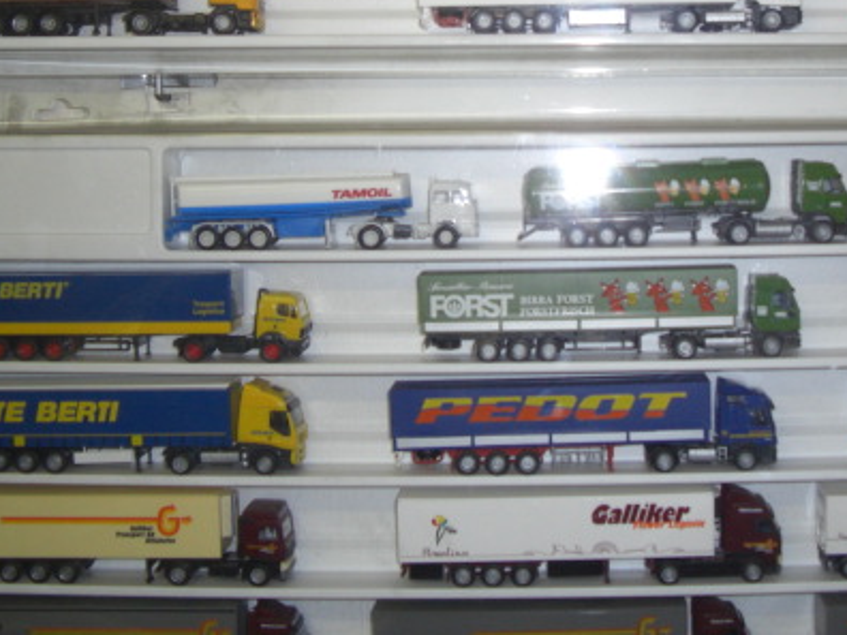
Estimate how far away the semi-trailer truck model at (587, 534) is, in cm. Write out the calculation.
Opposite edges: (394, 539), (780, 532)
Physical span ≈ 19.1 cm
Span in the image = √((780 − 394)² + (539 − 532)²) = 386 px
Focal length ≈ 1460 px
Distance = focal length × physical span ÷ span in the image = 1460 × 19.1 ÷ 386 = 72.2 cm
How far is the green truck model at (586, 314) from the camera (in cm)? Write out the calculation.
Opposite edges: (416, 316), (801, 309)
Physical span ≈ 19.2 cm
Span in the image = √((801 − 416)² + (316 − 309)²) = 385 px
Distance = focal length × physical span ÷ span in the image = 1460 × 19.2 ÷ 385 = 72.8 cm
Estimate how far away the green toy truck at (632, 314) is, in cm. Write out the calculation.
Opposite edges: (416, 316), (801, 309)
Physical span ≈ 19.2 cm
Span in the image = √((801 − 416)² + (316 − 309)²) = 385 px
Distance = focal length × physical span ÷ span in the image = 1460 × 19.2 ÷ 385 = 72.8 cm
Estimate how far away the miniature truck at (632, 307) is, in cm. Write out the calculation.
Opposite edges: (418, 317), (799, 310)
Physical span ≈ 19.1 cm
Span in the image = √((799 − 418)² + (317 − 310)²) = 381 px
Distance = focal length × physical span ÷ span in the image = 1460 × 19.1 ÷ 381 = 73.2 cm
